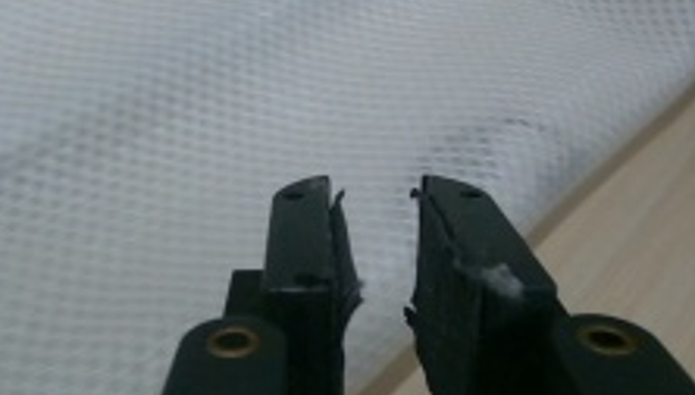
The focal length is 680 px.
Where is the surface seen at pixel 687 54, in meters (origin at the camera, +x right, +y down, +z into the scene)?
(0.110, -0.046, 0.222)

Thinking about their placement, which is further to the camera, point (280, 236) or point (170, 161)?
point (170, 161)

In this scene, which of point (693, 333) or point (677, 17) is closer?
point (693, 333)

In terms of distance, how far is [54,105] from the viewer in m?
0.175

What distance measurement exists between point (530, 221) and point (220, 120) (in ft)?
0.286

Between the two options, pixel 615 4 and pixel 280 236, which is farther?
pixel 615 4

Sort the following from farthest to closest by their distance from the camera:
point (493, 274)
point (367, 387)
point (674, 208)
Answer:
1. point (674, 208)
2. point (367, 387)
3. point (493, 274)

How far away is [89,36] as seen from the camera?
0.621ft

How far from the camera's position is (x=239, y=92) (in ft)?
0.624

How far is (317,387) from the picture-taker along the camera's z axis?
7.8 centimetres

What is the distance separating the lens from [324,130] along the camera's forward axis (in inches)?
7.42

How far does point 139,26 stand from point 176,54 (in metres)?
0.015

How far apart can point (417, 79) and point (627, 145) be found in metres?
0.065

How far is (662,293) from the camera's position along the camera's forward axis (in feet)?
0.594

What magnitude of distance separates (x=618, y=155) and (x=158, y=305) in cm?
13.5

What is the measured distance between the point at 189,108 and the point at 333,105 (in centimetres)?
4.0

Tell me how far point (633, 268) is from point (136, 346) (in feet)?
0.420

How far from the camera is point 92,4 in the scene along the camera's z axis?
0.644 feet

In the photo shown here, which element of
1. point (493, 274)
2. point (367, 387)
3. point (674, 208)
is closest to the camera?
point (493, 274)

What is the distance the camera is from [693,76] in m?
0.223

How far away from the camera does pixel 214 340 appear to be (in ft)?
0.234

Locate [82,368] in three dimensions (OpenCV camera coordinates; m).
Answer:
(-0.055, 0.036, 0.140)

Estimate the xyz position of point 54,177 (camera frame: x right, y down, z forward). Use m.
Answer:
(-0.073, -0.005, 0.167)
